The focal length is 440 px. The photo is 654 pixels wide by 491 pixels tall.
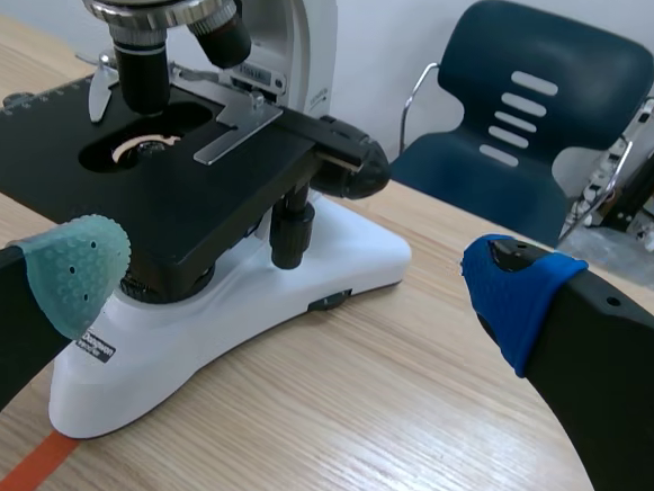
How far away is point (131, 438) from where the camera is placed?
0.932 feet

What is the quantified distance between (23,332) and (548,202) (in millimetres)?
1192

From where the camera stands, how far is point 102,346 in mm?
264

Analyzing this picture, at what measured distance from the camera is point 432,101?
3.954 feet

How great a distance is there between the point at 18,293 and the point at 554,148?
1241 millimetres

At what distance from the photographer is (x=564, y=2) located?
115.6 centimetres

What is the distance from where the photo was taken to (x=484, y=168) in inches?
45.88

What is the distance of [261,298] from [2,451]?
0.181 m

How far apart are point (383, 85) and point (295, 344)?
1016 mm

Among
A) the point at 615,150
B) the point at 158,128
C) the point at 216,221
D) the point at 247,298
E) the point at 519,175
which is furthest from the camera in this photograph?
the point at 615,150

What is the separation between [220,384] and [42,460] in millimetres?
114

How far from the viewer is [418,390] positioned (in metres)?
0.341

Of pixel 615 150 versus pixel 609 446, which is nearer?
pixel 609 446

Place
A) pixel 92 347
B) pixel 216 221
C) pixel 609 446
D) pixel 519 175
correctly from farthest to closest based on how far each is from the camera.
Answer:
1. pixel 519 175
2. pixel 92 347
3. pixel 216 221
4. pixel 609 446

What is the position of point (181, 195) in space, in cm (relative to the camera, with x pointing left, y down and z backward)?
(6.3, -2.2, -18.9)

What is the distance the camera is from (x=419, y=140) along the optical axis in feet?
3.985

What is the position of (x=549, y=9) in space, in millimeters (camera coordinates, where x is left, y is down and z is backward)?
(-601, -637, -1162)

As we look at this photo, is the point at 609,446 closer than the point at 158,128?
Yes

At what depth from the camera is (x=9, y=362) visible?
85mm

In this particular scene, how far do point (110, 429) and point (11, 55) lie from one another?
602 mm

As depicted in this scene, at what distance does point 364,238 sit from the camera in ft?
1.247

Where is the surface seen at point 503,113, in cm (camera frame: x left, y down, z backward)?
(-45.3, -33.9, -111.8)

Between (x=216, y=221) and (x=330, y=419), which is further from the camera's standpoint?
(x=330, y=419)
